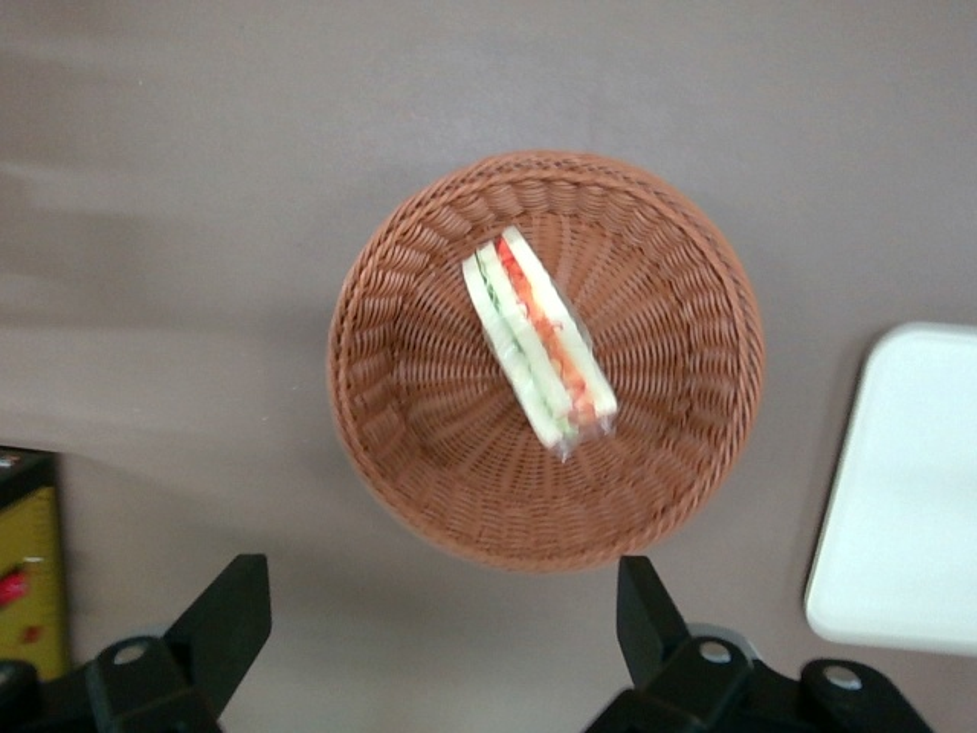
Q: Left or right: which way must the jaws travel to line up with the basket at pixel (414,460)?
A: left
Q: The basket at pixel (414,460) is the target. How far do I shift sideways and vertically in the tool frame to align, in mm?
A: left by 46; down by 62
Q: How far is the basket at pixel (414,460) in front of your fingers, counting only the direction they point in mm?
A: 286
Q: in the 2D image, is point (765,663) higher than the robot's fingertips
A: no
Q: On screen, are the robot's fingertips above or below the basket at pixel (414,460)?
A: below
